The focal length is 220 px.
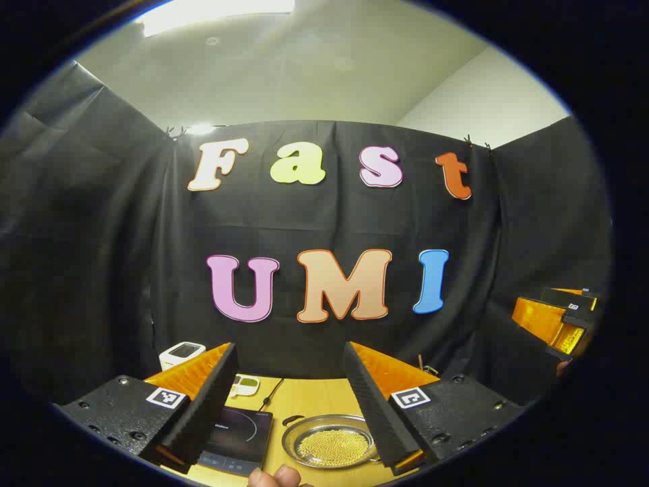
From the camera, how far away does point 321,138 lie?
880mm

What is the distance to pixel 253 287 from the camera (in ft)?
2.54

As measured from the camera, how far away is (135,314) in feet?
2.03

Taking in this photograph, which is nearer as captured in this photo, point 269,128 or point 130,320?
point 130,320

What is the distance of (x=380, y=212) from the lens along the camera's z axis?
2.720 feet

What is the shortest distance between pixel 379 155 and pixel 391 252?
482 mm

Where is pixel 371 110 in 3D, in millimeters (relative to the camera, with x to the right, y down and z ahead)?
(436, -1227, 1434)

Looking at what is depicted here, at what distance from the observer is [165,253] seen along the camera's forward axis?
0.77m

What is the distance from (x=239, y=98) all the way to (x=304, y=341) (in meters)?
2.06

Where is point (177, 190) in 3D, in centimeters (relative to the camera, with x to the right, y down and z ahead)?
(-67.5, -29.1, 81.0)

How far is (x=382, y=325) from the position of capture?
786 millimetres

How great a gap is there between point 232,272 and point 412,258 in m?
0.71

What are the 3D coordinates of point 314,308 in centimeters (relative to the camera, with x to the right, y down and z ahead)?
(-3.3, 26.9, 76.1)

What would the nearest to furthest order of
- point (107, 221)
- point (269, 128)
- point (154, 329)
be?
point (107, 221), point (154, 329), point (269, 128)

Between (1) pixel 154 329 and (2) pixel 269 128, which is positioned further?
(2) pixel 269 128

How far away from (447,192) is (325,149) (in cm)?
59.1

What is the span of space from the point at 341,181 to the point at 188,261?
74.6 cm

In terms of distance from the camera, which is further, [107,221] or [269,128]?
[269,128]

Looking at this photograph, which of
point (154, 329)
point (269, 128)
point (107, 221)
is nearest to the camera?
point (107, 221)

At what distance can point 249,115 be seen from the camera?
1506mm

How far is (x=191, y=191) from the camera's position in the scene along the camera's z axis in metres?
0.82

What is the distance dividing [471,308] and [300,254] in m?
0.80

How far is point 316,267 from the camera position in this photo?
2.542ft
